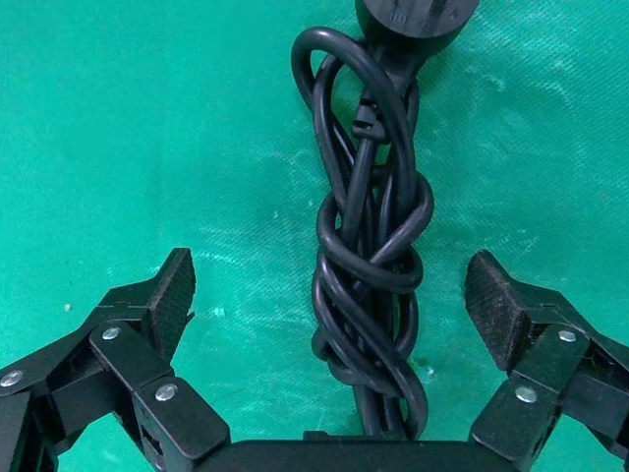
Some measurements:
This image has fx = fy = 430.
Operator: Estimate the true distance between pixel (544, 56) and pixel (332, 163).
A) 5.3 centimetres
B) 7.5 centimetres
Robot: B)
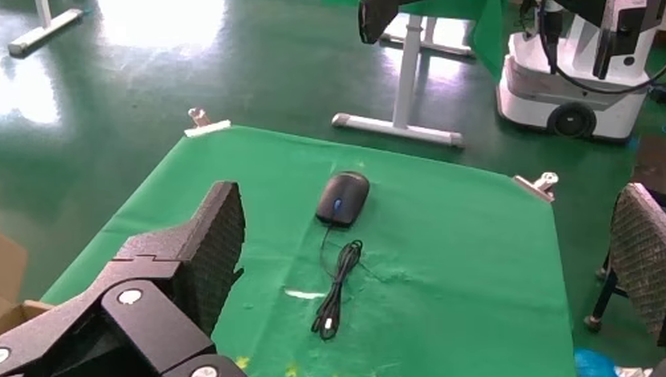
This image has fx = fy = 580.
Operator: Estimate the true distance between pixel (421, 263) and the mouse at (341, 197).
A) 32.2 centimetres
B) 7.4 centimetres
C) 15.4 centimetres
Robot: C)
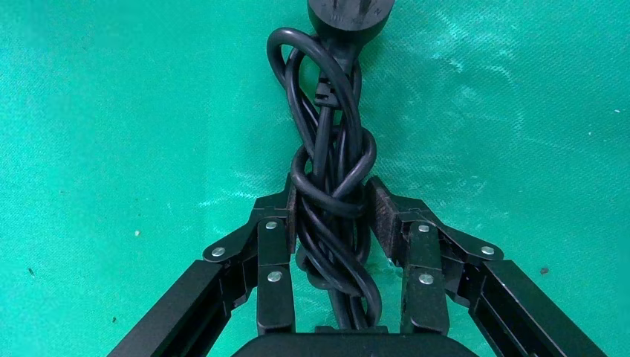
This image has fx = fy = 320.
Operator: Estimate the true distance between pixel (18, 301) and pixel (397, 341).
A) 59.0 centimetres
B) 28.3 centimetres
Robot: B)
